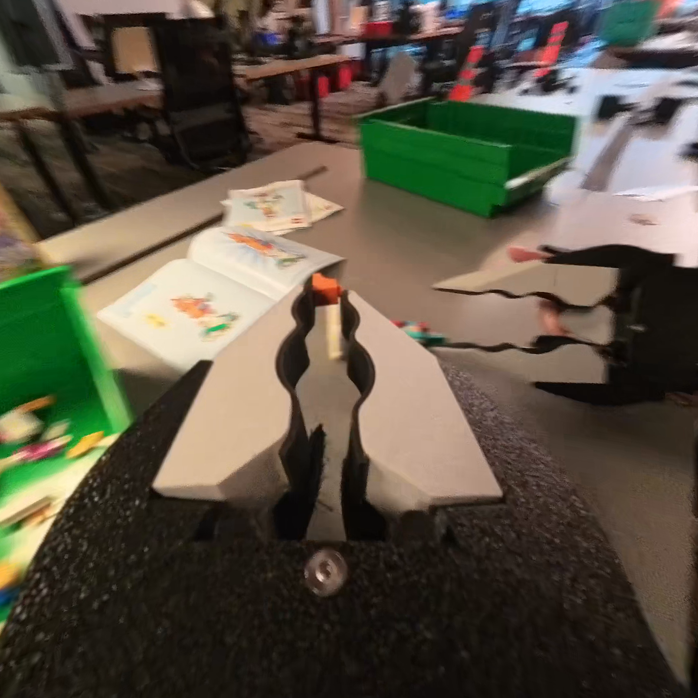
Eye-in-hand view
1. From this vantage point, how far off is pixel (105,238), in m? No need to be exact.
Roughly 0.49 m
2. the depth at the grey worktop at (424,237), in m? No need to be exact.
Roughly 0.49 m
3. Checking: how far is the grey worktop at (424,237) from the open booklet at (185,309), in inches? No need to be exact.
Roughly 13 in
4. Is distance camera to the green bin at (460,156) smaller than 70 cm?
Yes
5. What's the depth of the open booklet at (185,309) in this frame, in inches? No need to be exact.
Roughly 14 in
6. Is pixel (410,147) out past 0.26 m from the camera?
Yes
